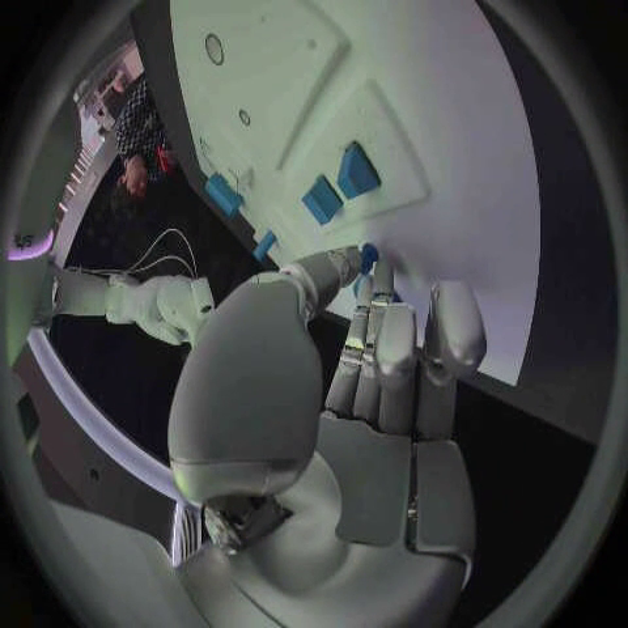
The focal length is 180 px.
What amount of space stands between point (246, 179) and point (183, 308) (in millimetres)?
218

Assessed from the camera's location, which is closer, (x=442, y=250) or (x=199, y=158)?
(x=442, y=250)

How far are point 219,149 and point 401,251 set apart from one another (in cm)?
20.1

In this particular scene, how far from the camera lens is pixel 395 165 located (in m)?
0.069

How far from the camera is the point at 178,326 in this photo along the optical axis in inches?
10.55

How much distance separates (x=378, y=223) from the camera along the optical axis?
0.375 feet

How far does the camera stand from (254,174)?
0.561 ft

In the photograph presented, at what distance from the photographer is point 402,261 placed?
12.4cm

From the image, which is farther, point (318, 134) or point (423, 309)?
point (423, 309)

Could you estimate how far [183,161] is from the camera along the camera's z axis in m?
0.327

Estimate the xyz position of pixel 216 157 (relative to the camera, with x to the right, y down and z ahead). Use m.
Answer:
(-0.114, -0.142, 0.153)

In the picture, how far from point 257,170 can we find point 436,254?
0.593 ft

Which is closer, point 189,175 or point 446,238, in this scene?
point 446,238

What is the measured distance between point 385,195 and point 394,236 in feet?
0.106

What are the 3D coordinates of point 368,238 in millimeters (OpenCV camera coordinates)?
(42, -48, 134)

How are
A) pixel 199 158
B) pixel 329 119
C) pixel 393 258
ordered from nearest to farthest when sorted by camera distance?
pixel 329 119 < pixel 393 258 < pixel 199 158

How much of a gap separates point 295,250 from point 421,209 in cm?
19.9

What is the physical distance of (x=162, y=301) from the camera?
24.4 centimetres

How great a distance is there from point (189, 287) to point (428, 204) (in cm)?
36.2

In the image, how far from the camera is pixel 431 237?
89 mm

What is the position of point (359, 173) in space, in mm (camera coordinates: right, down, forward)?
(22, -56, 76)

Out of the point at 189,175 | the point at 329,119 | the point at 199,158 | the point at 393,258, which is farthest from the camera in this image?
the point at 189,175

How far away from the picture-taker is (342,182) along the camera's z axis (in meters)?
0.079
